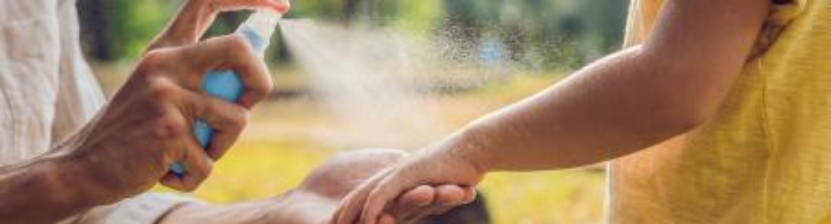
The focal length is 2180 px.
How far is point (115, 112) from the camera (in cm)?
148.8
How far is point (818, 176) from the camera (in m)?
1.360
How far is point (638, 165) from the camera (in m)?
1.451
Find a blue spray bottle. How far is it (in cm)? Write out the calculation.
Location: (229, 78)
Endpoints: (176, 174), (287, 2)
Apparent size = √((287 - 176)² + (174 - 2)²) = 205 px
Physical size ≈ 13.5 cm
Distance from the camera = focal length · physical size / apparent size = 2180 · 13.5 / 205 = 143.6 cm
